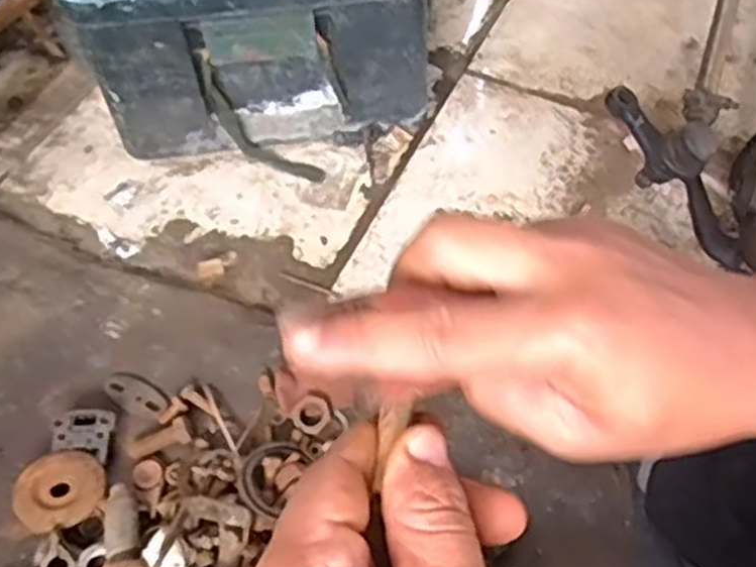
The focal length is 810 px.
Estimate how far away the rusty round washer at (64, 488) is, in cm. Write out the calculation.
Endpoints: (12, 493), (105, 493)
True span ≈ 8.1 cm
Span in the image = 105 - 12 = 93 px
Distance = focal length × true span / span in the image = 810 × 8.1 / 93 = 70.5 cm
